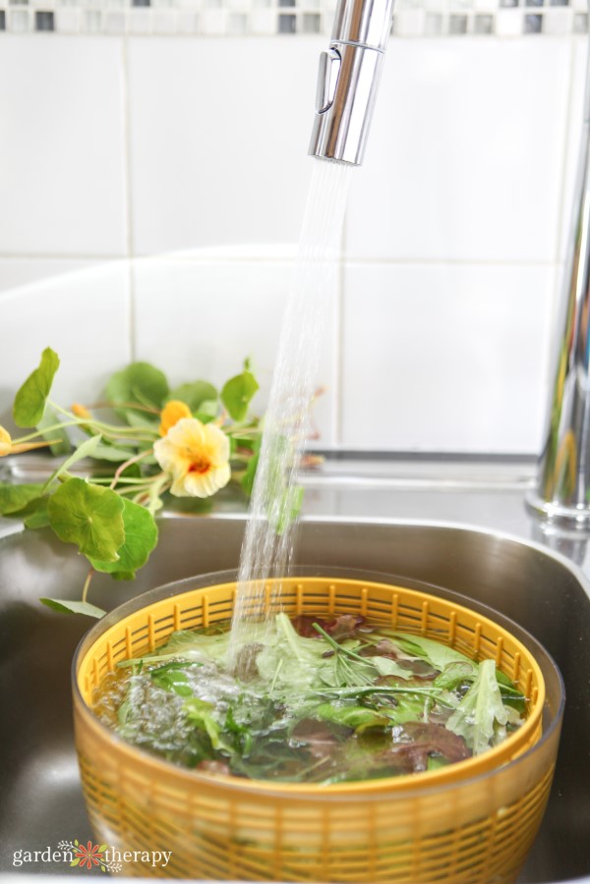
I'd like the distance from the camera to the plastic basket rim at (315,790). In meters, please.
0.654 m, roughly.
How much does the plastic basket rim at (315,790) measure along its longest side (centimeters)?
I'd say 25.0 cm.
